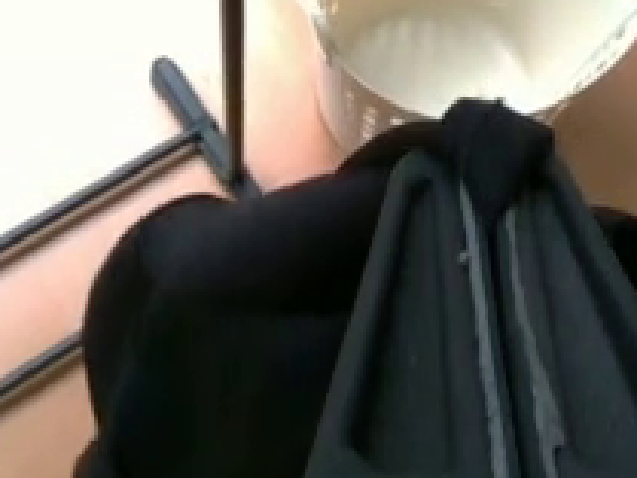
Does the point at x=56, y=290 fall at a range of less than 300 centimetres from the camera? Reply YES or NO.
YES
How far back from the lens is the point at x=53, y=144, in centimeters? A rough figure will do.
136
is the camera less than 70 centimetres away from the point at x=89, y=7
Reply YES or NO.
NO
Distance of the point at x=53, y=144 relative to the point at x=50, y=120, in centimeters? A rough figure will do.
4
distance camera the point at x=74, y=19
(in centimeters) A rough figure will do.
141
Check: the point at x=117, y=208 nearer than 300 centimetres to camera? Reply YES or NO.
YES
How far away from the viewer does the point at x=434, y=10 sit, in centimeters? A rough figure will do.
141
